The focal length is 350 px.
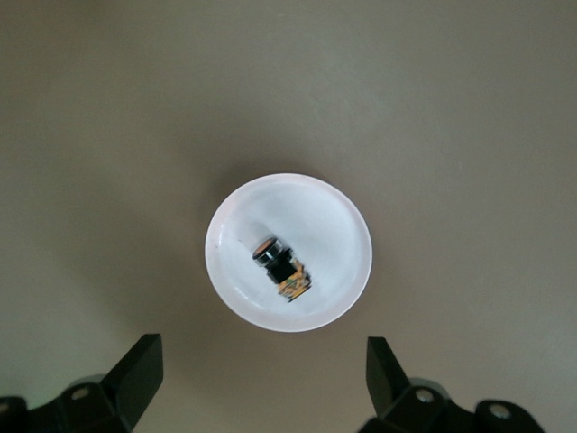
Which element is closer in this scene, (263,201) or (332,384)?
(263,201)

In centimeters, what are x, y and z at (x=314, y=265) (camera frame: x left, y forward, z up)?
(-2.7, 39.7, -5.4)

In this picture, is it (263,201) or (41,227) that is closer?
(263,201)

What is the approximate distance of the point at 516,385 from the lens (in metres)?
0.42

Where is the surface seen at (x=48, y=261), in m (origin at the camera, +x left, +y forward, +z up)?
(0.300, 0.427, -0.053)

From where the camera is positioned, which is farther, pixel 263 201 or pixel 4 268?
pixel 4 268

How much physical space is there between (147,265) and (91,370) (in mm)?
176

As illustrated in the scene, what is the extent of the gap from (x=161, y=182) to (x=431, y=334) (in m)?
0.36

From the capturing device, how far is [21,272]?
433 millimetres

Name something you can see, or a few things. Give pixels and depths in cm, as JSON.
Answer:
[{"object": "plate", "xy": [338, 231], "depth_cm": 38.4}, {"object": "orange switch", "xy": [279, 268], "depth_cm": 37.3}]

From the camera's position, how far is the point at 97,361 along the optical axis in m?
0.46

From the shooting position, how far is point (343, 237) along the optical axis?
1.263 ft

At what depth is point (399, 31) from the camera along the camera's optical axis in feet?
1.12

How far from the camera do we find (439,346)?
0.41m

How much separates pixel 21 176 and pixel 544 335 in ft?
2.09

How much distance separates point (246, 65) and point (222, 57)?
0.03m

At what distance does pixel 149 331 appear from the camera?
439 mm

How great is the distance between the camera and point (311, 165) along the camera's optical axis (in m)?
0.38
